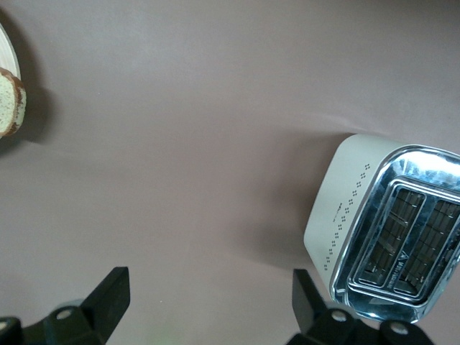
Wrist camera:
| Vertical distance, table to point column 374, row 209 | 0.177 meters |
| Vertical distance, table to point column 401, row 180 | 0.178 meters |
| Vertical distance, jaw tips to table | 0.366 meters |
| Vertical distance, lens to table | 0.512 meters |
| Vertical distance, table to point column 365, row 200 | 0.174 meters |
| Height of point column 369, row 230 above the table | 0.177 meters |
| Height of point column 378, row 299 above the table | 0.178 meters |
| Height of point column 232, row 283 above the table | 0.000 meters |
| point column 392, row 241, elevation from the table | 0.168 meters |
